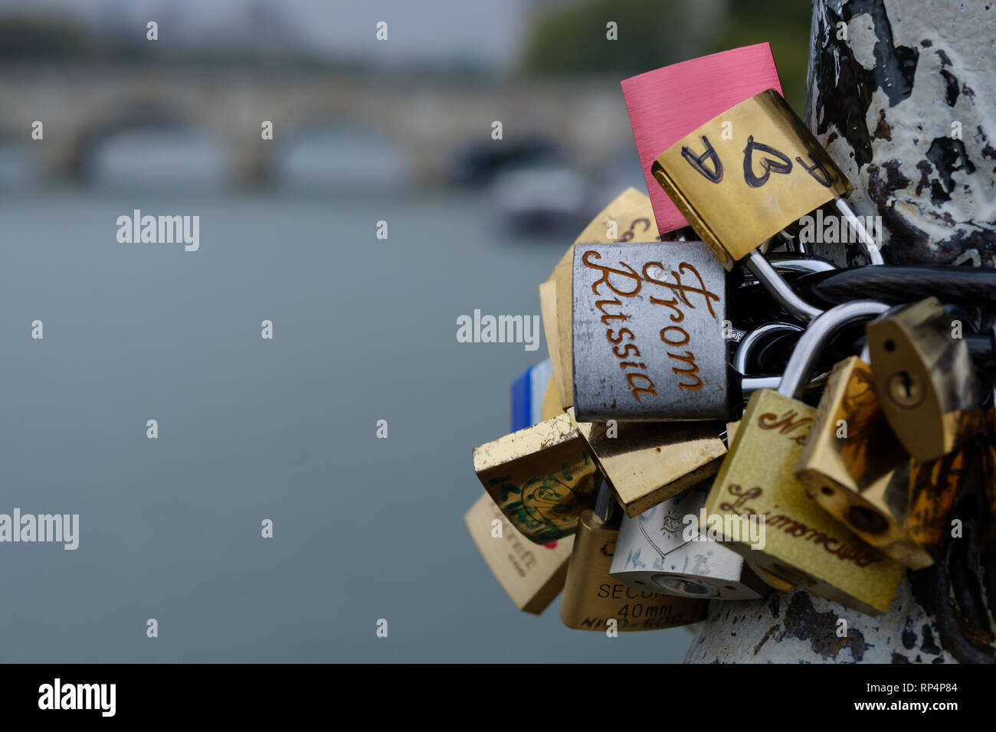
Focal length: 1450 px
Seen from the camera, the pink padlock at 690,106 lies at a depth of 0.359 meters.
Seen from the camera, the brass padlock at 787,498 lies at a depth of 0.304 meters.
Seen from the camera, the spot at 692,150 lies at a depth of 0.328 meters.
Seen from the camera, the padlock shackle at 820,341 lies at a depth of 0.315 meters.
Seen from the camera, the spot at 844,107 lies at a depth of 0.336 meters.
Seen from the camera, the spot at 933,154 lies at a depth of 0.322 meters.
